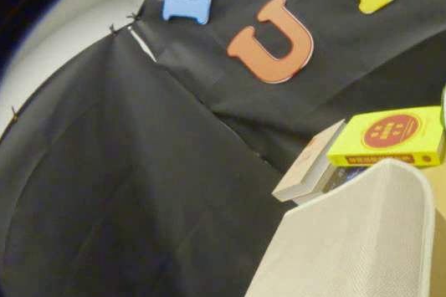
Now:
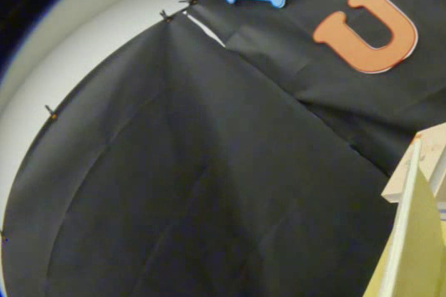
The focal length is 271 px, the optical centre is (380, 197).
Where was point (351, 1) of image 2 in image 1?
[260, 15]
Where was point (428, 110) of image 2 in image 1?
[325, 116]
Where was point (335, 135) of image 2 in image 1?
[245, 145]
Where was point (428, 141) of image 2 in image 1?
[318, 141]
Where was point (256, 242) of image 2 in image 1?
[171, 246]
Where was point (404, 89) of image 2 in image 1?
[302, 97]
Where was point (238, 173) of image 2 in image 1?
[157, 180]
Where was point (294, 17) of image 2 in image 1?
[213, 32]
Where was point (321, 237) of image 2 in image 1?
[231, 243]
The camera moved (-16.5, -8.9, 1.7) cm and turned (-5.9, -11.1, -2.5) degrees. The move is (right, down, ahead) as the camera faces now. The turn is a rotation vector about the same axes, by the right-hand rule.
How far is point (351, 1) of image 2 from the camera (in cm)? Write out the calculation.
Match in image 1: (260, 15)
Lens distortion: too large to triangulate
Estimated depth: about 62.2 cm
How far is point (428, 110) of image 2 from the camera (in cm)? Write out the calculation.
Match in image 1: (325, 116)
Lens distortion: too large to triangulate
Estimated depth: about 85.0 cm
